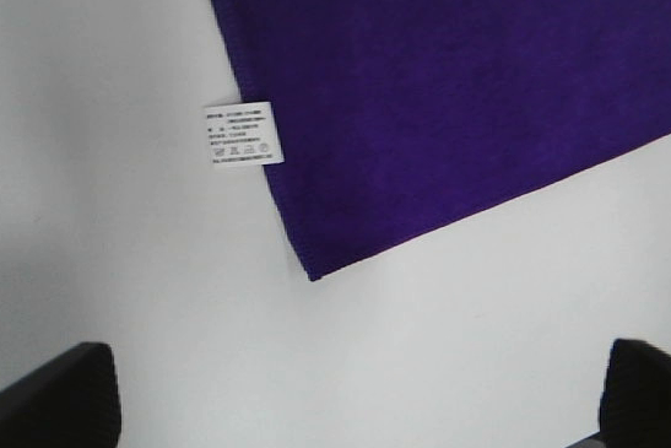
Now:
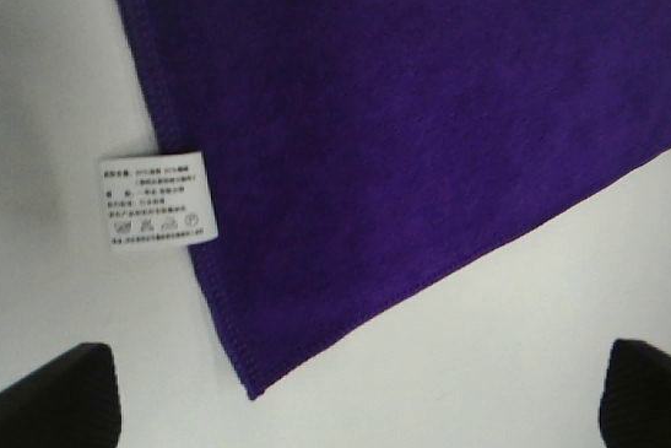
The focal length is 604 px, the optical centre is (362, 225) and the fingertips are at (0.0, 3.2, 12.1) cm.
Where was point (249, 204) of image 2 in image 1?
[307, 142]
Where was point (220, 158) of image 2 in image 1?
[283, 107]
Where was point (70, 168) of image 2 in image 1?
[185, 111]
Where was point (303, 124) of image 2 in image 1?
[346, 86]
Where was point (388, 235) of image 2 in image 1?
[420, 174]
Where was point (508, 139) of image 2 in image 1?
[527, 104]
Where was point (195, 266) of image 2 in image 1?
[268, 180]
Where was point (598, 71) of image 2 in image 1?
[614, 49]
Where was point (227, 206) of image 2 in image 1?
[290, 143]
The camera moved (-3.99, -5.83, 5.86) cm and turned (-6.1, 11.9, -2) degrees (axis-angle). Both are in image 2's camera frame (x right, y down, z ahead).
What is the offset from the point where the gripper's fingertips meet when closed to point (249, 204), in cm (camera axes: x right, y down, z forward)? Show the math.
In image 1: (307, 142)
Lens distortion: small
Without the rotation = (307, 142) rotated by (6.1, -11.9, 2) degrees = (178, 66)
Shift in y = 66 − 204 = -138 px
Pixels from centre = 66 − 225 = -159 px
Depth = (focal length × move down − pixels from centre × move ahead) ÷ shift = (604 × (-5.83) − (-159) × 5.86) ÷ (-138) = (-3521.32 − (-931.74)) ÷ (-138) = -2589.58 ÷ (-138) = 18.8 cm
Right of the camera = (x − centre x) × depth ÷ focal length = (249 − 362) × 18.8 ÷ 604 = -3.5 cm
Down from the camera = (y − centre y) × depth ÷ focal length = (204 − 225) × 18.8 ÷ 604 = -0.7 cm
From the fingertips = (right, down, depth) − fingertips = (-3.5, -0.7, 18.8) − (0.0, 3.2, 12.1) = (-3.5, -3.9, 6.7) cm
Between the fingers? no
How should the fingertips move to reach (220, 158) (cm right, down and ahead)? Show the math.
In image 1: (283, 107)
Lens distortion: small
Without the rotation = (283, 107) rotated by (6.1, -11.9, 2) degrees = (151, 25)
Shift in y = 25 − 158 = -133 px
Pixels from centre = 25 − 225 = -200 px
Depth = (focal length × move down − pixels from centre × move ahead) ÷ shift = (604 × (-5.83) − (-200) × 5.86) ÷ (-133) = (-3521.32 − (-1172)) ÷ (-133) = -2349.32 ÷ (-133) = 17.7 cm
Right of the camera = (x − centre x) × depth ÷ focal length = (220 − 362) × 17.7 ÷ 604 = -4.2 cm
Down from the camera = (y − centre y) × depth ÷ focal length = (158 − 225) × 17.7 ÷ 604 = -2.0 cm
From the fingertips = (right, down, depth) − fingertips = (-4.2, -2.0, 17.7) − (0.0, 3.2, 12.1) = (-4.2, -5.2, 5.6) cm
Between the fingers? no
